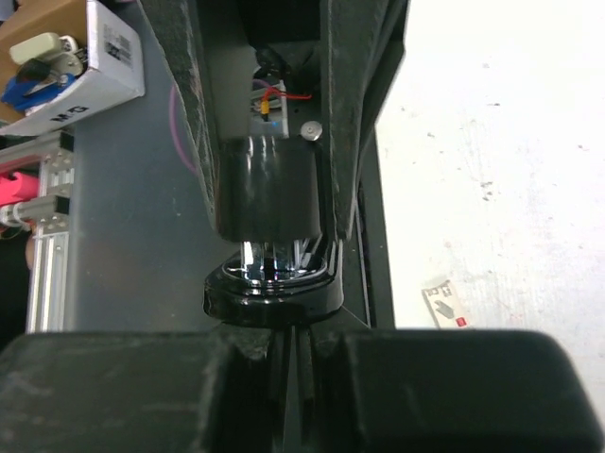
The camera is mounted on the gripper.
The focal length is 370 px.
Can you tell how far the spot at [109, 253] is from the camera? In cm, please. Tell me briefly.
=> Maybe 60.2 cm.
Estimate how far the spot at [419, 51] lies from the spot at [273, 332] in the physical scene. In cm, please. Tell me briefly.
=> About 49.3 cm, straight-line.
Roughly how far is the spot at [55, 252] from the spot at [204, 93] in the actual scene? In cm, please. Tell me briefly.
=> I get 69.7 cm.
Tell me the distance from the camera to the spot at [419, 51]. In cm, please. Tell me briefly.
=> That's 47.8 cm.
